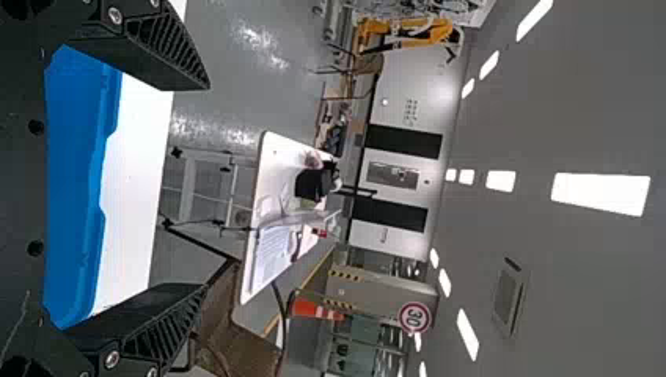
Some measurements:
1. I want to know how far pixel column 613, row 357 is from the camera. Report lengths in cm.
The camera is 218.2 cm from pixel column 613, row 357.
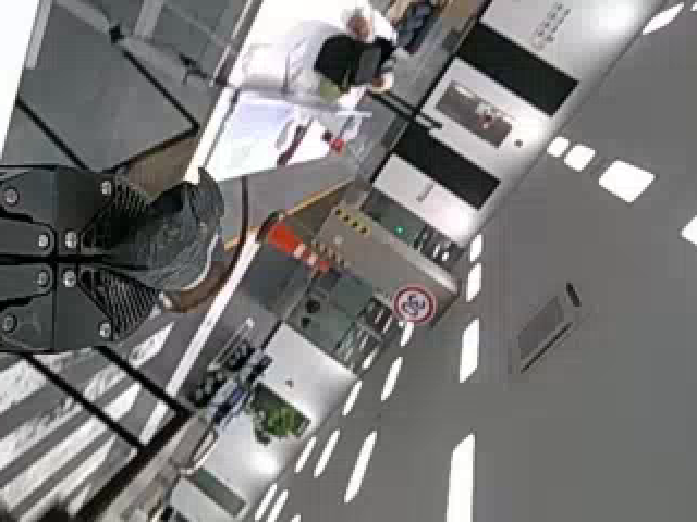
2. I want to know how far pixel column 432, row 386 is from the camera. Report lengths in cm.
The camera is 588.5 cm from pixel column 432, row 386.
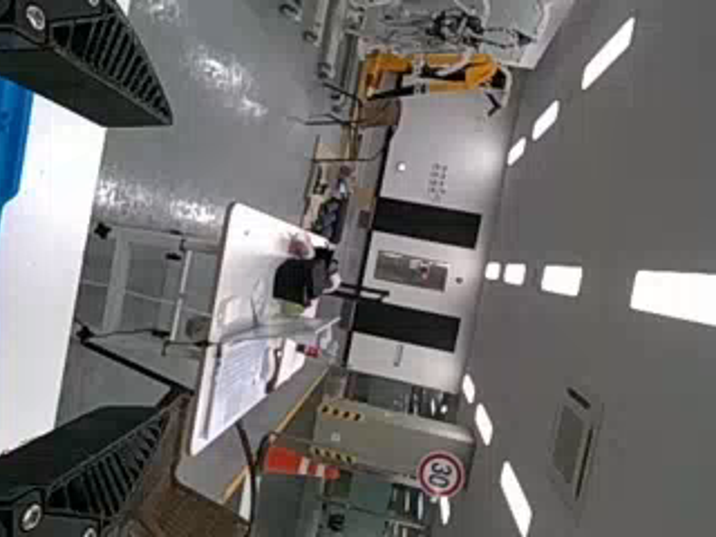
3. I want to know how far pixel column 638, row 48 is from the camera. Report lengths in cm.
The camera is 418.3 cm from pixel column 638, row 48.
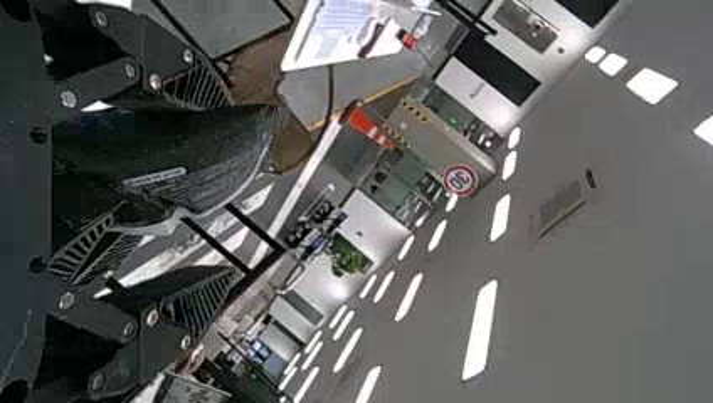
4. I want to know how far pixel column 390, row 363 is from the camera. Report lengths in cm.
The camera is 518.5 cm from pixel column 390, row 363.
